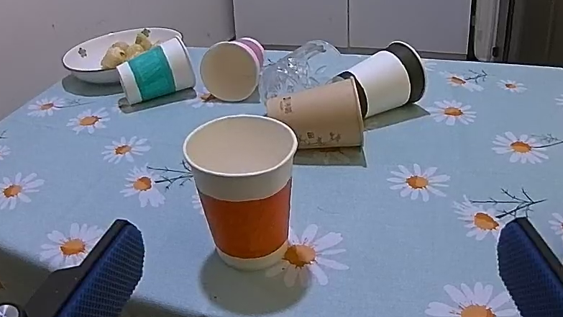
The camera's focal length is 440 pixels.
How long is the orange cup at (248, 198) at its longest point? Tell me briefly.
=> Looks like 104 mm.
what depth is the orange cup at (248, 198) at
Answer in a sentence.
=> The camera is 261 mm from the orange cup at (248, 198).
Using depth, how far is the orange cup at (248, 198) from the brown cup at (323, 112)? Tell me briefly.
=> Around 167 mm.
